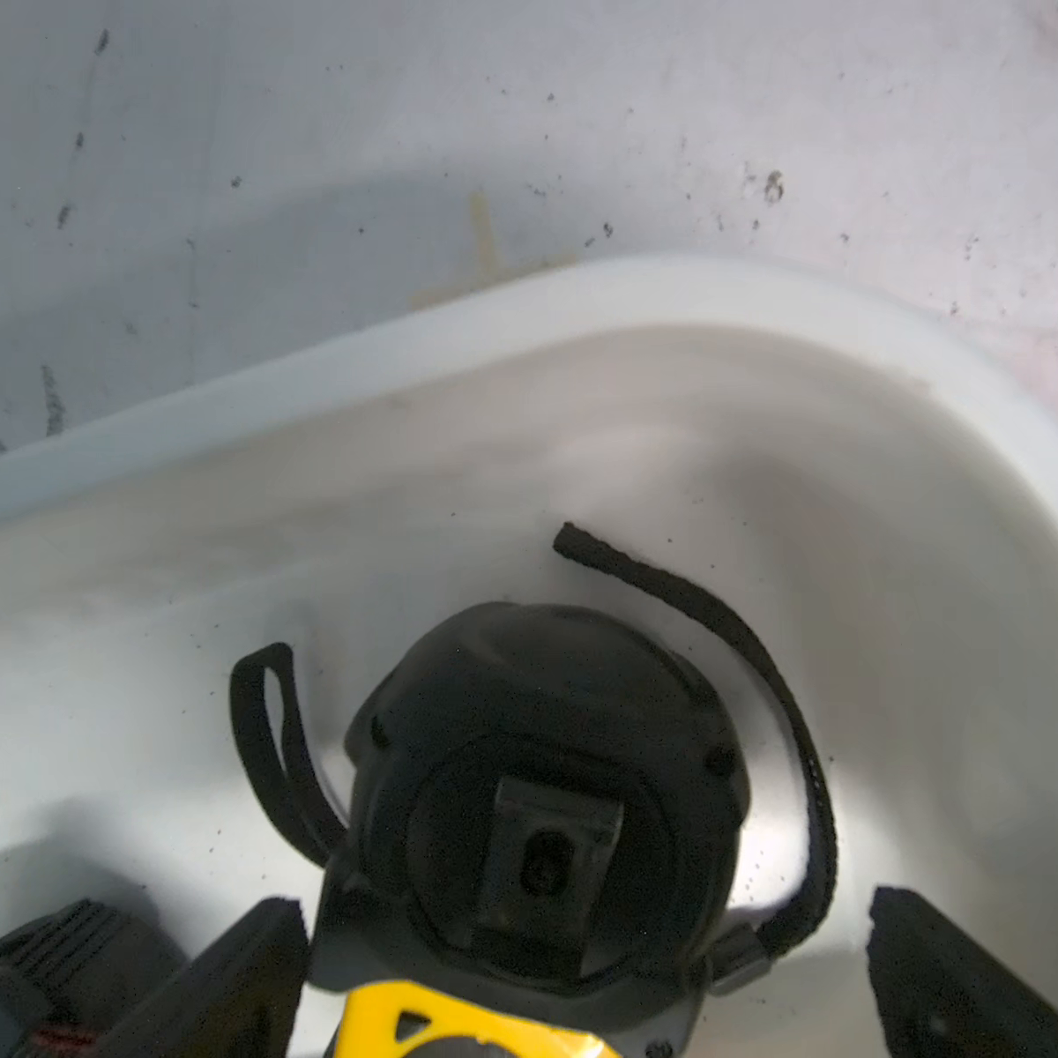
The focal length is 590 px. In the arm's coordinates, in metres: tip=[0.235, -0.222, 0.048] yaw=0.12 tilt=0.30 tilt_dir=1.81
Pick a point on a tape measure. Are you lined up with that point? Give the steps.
Tape measure: pixel (538, 807)
Where the gripper would land: (584, 902)
Offset right in the image ~ -0.006 m
Offset up in the image ~ 0.021 m
Image right, in the arm's axes = (cos(yaw), sin(yaw)) = (cos(0.12), sin(0.12)) = (0.993, 0.120)
Image up, in the arm's axes = (-sin(yaw), cos(yaw)) = (-0.120, 0.993)
Move = offset right * image right + offset up * image up = -0.006 * (0.993, 0.120) + 0.021 * (-0.120, 0.993) = (-0.008, 0.020) m
Target = tip + move = (0.235, -0.222) + (-0.008, 0.020) = (0.227, -0.202) m
Distance to move = sqrt((-0.008)**2 + 0.020**2) = 0.022 m
Lined up (within 0.02 m)? 0.022 >= 0.02, so no
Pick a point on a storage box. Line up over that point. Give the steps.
Storage box: pixel (1040, 513)
Where the gripper would land: (584, 902)
Offset right in the image ~ 0.045 m
Offset up in the image ~ 0.061 m
Image right, in the arm's axes = (cos(yaw), sin(yaw)) = (cos(0.12), sin(0.12)) = (0.993, 0.120)
Image up, in the arm's axes = (-sin(yaw), cos(yaw)) = (-0.120, 0.993)
Move = offset right * image right + offset up * image up = 0.045 * (0.993, 0.120) + 0.061 * (-0.120, 0.993) = (0.037, 0.066) m
Target = tip + move = (0.235, -0.222) + (0.037, 0.066) = (0.272, -0.156) m
Distance to move = sqrt(0.037**2 + 0.066**2) = 0.076 m
Lined up already (within 0.02 m)? 0.076 >= 0.02, so no
